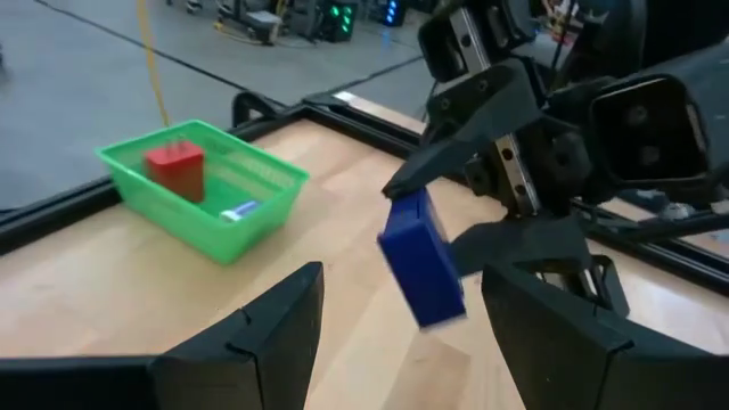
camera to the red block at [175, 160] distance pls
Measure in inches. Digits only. 13.0
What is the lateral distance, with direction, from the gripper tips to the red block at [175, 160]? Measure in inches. left by 7.2
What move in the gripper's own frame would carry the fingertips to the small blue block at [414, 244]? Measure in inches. right by 0.2, up by 0.3, forward by 0.2
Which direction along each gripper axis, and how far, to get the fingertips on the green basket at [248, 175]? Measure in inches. left by 5.3, down by 1.7, forward by 11.0
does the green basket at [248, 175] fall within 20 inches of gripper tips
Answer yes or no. Yes
